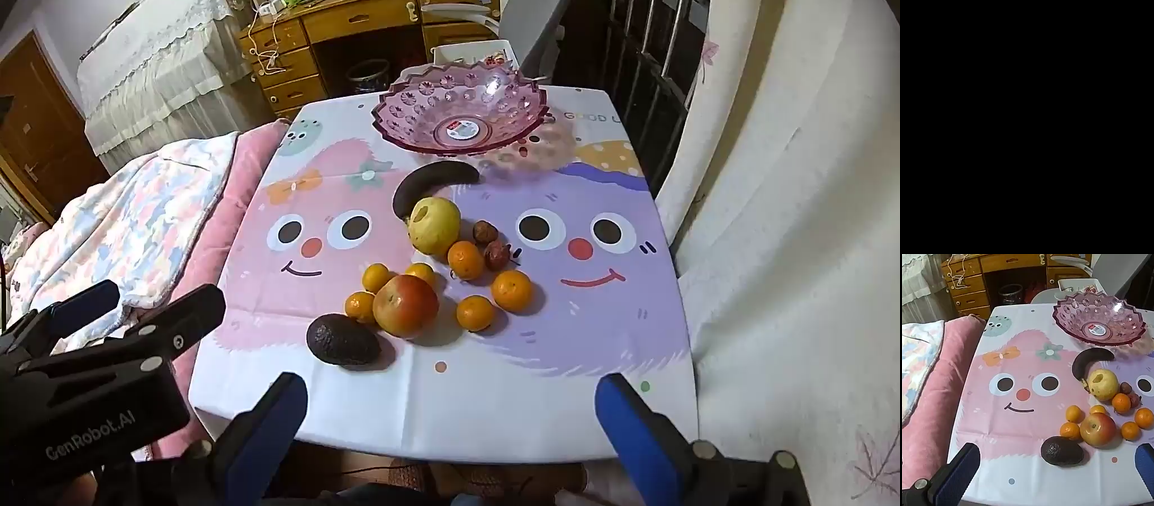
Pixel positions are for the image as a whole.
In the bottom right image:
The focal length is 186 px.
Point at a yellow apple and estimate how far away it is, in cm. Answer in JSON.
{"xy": [1103, 384], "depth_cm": 37.8}
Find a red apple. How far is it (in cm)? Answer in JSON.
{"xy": [1098, 430], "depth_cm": 33.0}
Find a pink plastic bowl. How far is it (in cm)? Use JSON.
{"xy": [1099, 321], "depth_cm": 57.8}
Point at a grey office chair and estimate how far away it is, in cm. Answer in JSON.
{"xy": [1117, 264], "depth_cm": 70.4}
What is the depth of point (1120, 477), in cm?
33.1
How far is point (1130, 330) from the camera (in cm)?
51.2
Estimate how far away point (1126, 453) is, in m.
0.36
